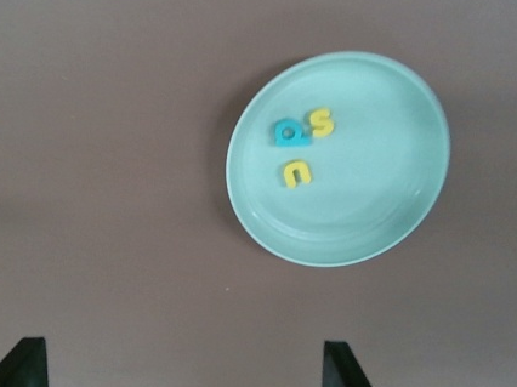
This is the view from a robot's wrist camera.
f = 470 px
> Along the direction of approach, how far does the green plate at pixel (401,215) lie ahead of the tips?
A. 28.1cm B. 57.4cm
A
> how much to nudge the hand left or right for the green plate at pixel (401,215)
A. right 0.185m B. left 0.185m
A
